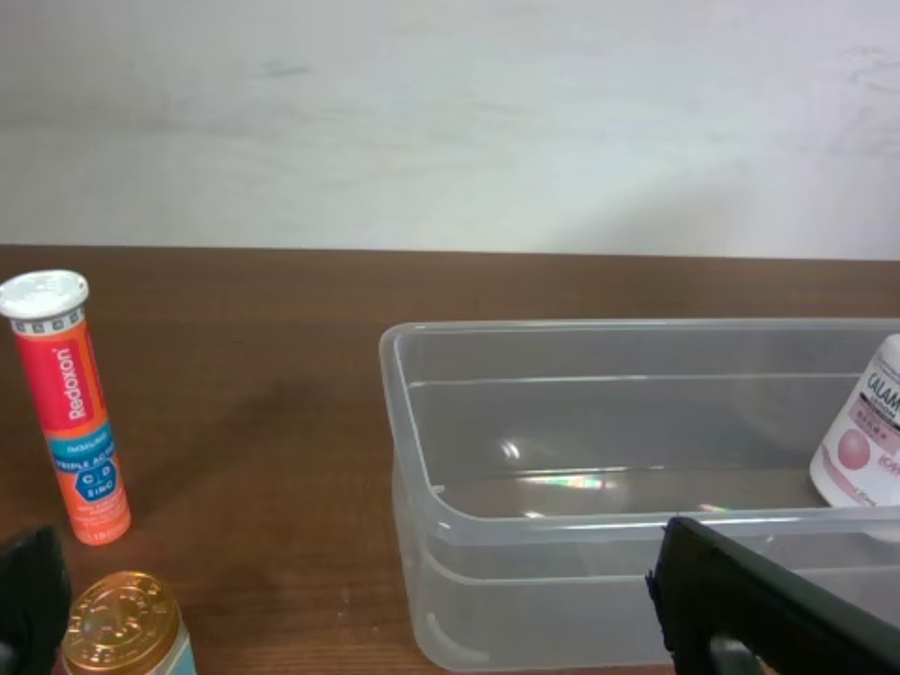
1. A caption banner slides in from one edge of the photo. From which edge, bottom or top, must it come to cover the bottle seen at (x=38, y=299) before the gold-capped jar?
top
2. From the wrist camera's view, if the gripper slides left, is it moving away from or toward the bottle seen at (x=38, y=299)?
toward
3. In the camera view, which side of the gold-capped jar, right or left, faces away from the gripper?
left
